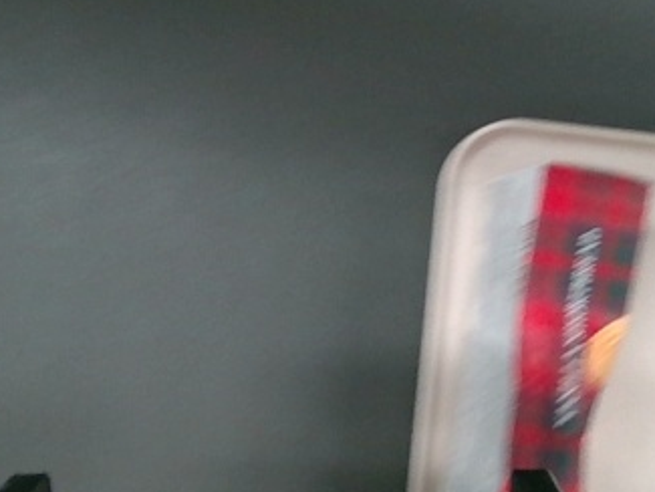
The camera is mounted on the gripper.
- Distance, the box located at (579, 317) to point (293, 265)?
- 149 millimetres
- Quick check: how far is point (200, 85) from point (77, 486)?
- 196 millimetres
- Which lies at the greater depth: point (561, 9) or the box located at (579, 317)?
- point (561, 9)
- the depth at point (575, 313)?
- 261 millimetres
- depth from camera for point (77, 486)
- 368 millimetres
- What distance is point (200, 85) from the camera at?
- 368 millimetres
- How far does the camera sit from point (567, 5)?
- 374 millimetres
